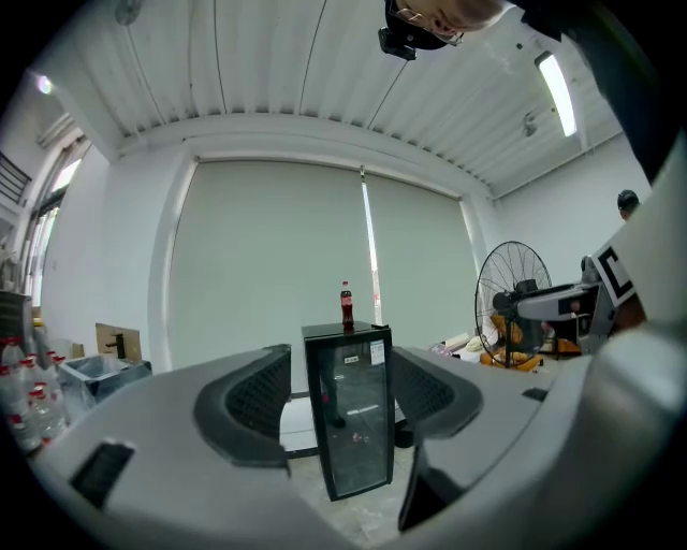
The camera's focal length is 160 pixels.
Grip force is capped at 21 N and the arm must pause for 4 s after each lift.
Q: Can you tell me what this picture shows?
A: A wide-angle view between two gripper jaws shows a small black glass-fronted fridge with a drink on top, in a white room with large pale blinds, a fan and people at the right edge.
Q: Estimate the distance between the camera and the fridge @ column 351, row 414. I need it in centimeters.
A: 55cm
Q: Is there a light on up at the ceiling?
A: Yes, there is.
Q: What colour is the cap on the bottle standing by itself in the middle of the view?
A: The cap is red.
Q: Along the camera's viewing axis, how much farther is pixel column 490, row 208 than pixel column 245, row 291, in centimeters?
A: 117cm
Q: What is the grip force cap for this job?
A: The grip force is capped at 21 N.
